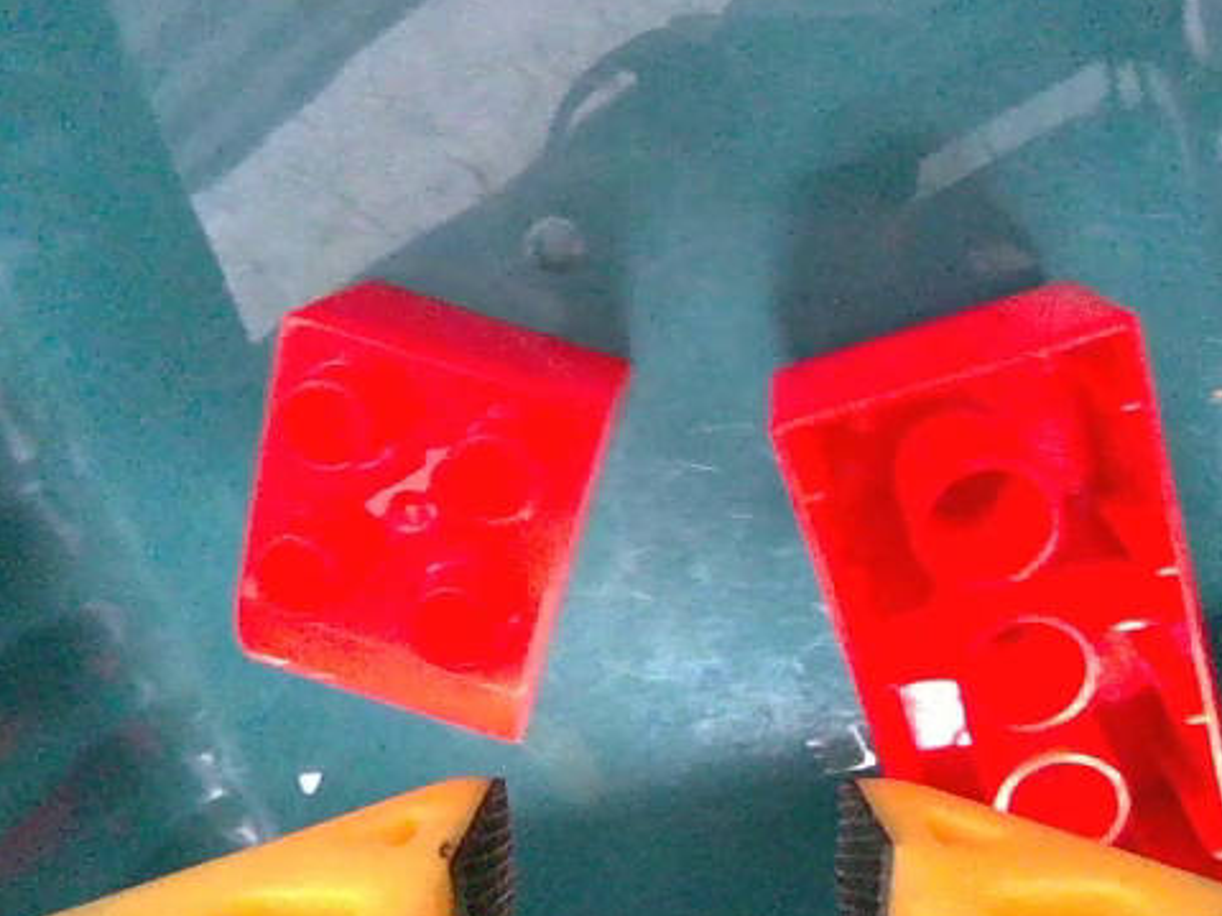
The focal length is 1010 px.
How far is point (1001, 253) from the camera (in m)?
0.101
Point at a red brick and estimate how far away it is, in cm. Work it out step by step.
Pixel: (429, 519)
Opposite edges: (355, 692), (466, 312)
Apparent size = sqrt((466 - 355)^2 + (692 - 312)^2) = 396 px
Physical size ≈ 4.1 cm
Depth = focal length * physical size / apparent size = 1010 * 4.1 / 396 = 10.5 cm
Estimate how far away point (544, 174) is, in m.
0.104
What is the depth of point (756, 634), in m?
0.118
